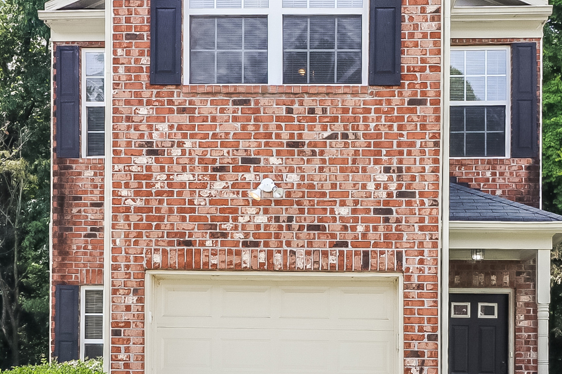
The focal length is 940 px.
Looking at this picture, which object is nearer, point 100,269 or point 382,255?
point 382,255

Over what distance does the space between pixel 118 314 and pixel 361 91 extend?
2976mm

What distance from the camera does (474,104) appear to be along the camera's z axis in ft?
42.2

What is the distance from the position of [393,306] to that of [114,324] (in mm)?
2519

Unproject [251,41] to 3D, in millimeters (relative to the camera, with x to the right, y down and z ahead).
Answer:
(-267, -1356, 8761)

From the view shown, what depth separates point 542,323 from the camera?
11.0 metres

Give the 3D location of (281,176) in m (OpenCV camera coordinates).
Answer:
(0.01, -0.10, 8.59)

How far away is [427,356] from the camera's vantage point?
8391 millimetres

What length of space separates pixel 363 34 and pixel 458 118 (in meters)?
4.60

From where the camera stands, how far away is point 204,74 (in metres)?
8.79

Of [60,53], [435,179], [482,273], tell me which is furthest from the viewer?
[60,53]

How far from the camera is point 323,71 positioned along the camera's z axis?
28.4ft

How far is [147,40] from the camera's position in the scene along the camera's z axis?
8.80 meters

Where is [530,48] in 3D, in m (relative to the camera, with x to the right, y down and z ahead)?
(3.44, -1.91, 12.72)

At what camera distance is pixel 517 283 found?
1155cm

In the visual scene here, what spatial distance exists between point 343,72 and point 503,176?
16.0 ft

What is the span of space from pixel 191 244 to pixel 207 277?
380 mm

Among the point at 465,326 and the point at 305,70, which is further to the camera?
the point at 465,326

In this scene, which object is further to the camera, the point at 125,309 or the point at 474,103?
the point at 474,103

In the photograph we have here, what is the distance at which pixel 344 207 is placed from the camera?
27.9 feet

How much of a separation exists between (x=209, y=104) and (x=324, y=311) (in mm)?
2179

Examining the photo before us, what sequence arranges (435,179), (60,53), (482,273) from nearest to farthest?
(435,179), (482,273), (60,53)

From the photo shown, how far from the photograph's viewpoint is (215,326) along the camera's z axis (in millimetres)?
8893
